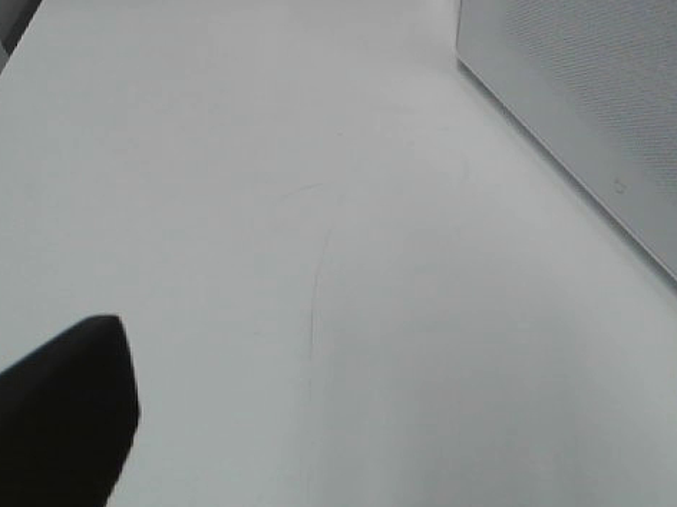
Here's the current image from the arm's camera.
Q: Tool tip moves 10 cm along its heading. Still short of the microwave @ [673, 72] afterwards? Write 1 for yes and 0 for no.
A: 1
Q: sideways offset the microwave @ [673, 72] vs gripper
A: 13.0 cm to the right
